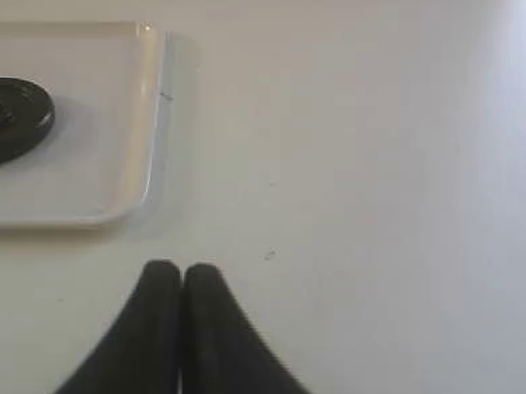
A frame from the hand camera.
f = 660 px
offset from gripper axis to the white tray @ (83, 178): 5.6cm left, 9.4cm down
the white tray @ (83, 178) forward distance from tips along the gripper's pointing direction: 25.9cm
